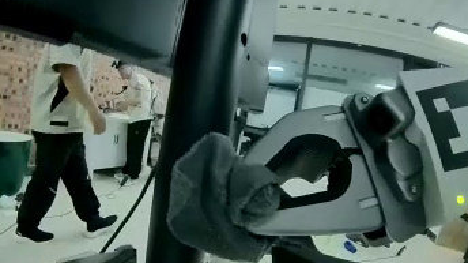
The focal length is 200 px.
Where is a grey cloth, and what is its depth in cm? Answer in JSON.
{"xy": [221, 194], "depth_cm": 11.0}
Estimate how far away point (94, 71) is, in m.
2.463
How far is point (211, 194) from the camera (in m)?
0.111
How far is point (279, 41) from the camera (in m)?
3.270
